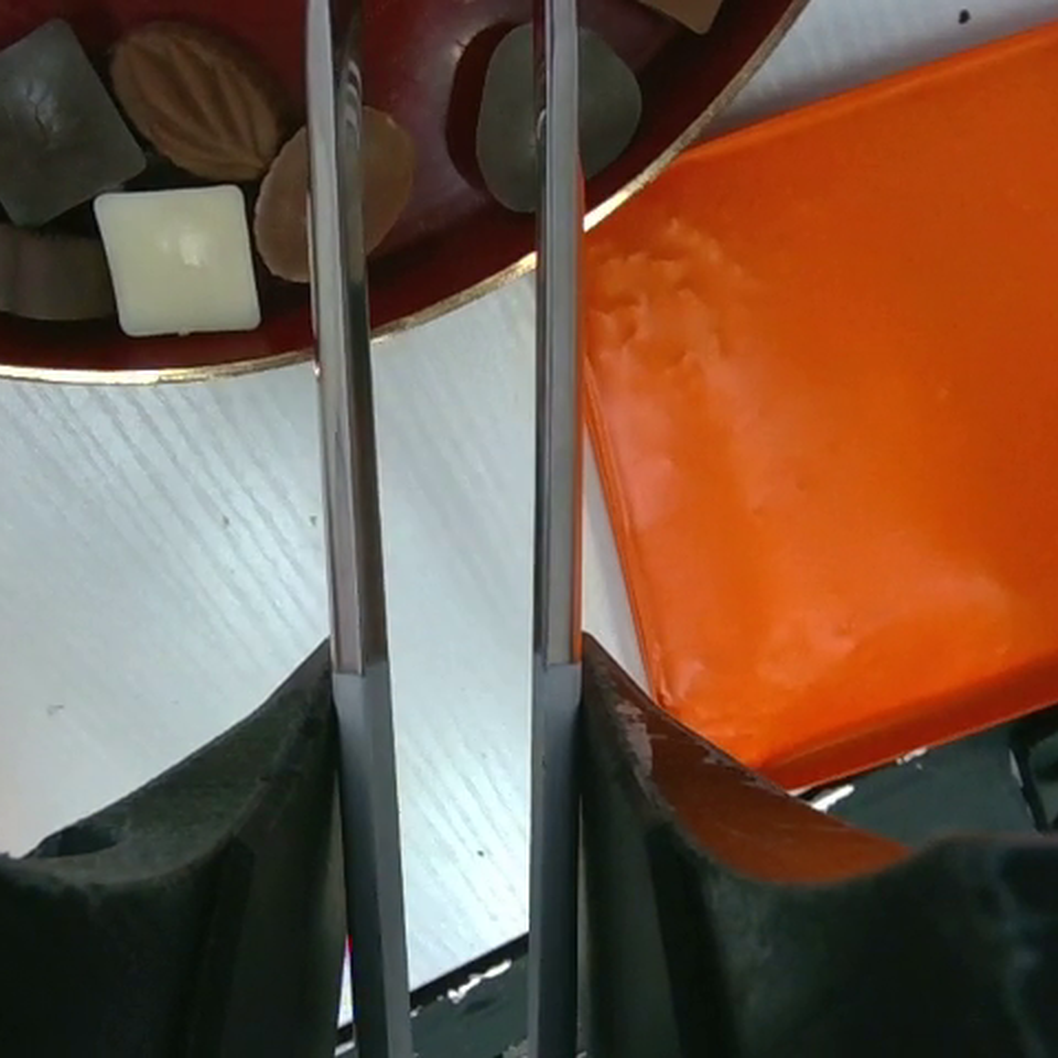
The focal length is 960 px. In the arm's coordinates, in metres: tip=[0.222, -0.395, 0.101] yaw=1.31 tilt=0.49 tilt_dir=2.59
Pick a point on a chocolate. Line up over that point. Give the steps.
Chocolate: pixel (27, 104)
Where the gripper would land: (406, 464)
Offset right in the picture: about -0.067 m
Offset up in the picture: about 0.079 m
Picture right, in the arm's axes = (cos(yaw), sin(yaw)) = (cos(1.31), sin(1.31)) = (0.258, 0.966)
Picture up, in the arm's axes = (-sin(yaw), cos(yaw)) = (-0.966, 0.258)
Move = offset right * picture right + offset up * picture up = -0.067 * (0.258, 0.966) + 0.079 * (-0.966, 0.258) = (-0.094, -0.044) m
Target = tip + move = (0.222, -0.395) + (-0.094, -0.044) = (0.128, -0.439) m
Length of the move = sqrt((-0.094)^2 + (-0.044)^2) = 0.104 m
Already lined up (within 0.02 m)? 0.104 >= 0.02, so no
